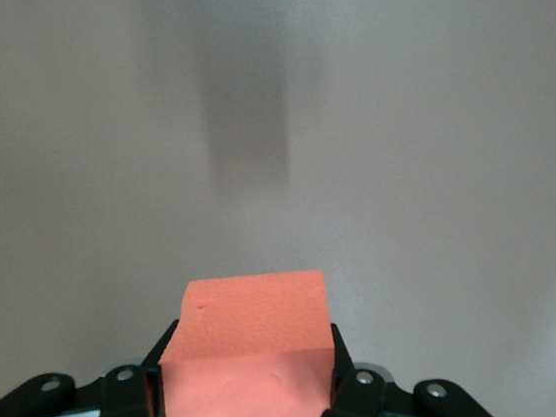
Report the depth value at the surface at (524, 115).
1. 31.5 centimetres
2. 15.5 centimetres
1
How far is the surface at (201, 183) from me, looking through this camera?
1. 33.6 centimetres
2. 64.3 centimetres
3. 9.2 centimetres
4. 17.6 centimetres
1
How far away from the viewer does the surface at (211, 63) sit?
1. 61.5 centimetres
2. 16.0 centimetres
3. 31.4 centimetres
3
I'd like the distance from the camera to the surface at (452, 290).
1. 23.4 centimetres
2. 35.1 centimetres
2
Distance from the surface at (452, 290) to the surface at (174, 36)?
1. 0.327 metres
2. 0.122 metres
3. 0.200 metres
1
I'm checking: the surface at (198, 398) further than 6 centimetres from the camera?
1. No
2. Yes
2
